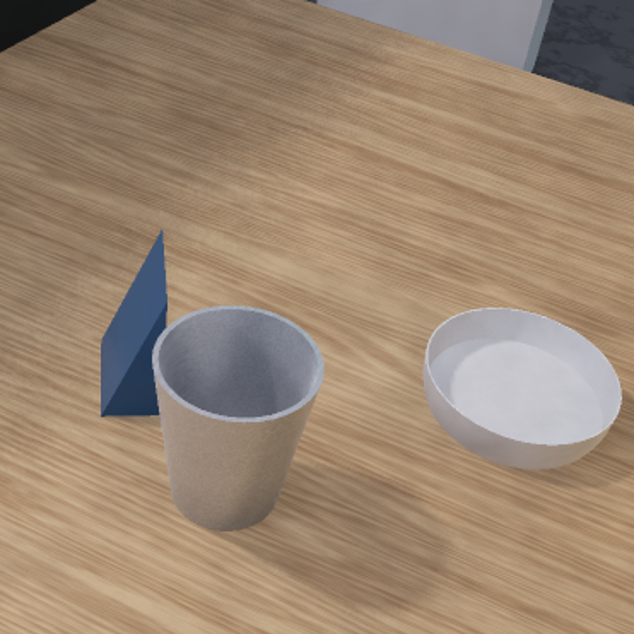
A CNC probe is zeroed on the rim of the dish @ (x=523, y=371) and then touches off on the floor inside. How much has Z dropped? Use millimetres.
24
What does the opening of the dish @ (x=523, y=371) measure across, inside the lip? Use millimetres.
125
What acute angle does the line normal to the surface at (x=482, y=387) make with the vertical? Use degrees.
0
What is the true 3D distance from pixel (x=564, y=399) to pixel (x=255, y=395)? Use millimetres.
219
